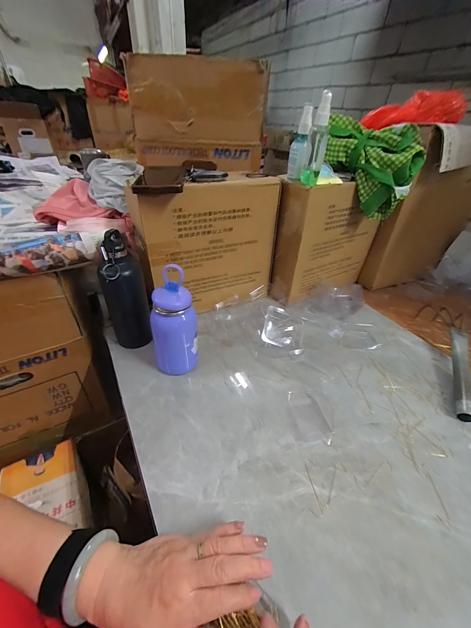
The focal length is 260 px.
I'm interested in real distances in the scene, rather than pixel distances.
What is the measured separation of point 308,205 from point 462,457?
47.6 centimetres

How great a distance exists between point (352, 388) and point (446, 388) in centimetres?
17.3

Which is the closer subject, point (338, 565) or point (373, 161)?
point (338, 565)

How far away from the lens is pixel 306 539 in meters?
0.289

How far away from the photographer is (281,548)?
28.1 centimetres

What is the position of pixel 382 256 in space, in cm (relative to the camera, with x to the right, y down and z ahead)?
(39.5, -15.3, 70.8)

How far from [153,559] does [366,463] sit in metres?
0.284

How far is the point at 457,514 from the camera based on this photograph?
1.047 ft

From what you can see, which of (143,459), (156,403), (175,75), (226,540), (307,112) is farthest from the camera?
(175,75)

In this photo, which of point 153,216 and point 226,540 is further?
point 153,216

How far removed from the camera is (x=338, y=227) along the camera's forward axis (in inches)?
23.62

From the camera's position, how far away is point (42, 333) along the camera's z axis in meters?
0.515

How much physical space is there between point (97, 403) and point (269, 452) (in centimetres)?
53.7

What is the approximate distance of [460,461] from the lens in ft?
1.220

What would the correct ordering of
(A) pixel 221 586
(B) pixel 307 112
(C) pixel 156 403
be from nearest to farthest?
1. (A) pixel 221 586
2. (C) pixel 156 403
3. (B) pixel 307 112

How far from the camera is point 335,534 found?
0.967 feet

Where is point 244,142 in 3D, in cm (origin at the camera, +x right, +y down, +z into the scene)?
(2.4, -42.5, 66.1)

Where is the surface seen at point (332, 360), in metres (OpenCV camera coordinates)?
(0.191, 0.092, 0.518)

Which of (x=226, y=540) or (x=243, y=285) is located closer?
(x=226, y=540)

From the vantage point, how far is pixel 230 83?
0.601 m

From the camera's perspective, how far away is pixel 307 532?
0.294 meters

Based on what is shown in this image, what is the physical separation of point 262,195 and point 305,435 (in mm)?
440

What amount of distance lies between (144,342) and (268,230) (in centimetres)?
35.4
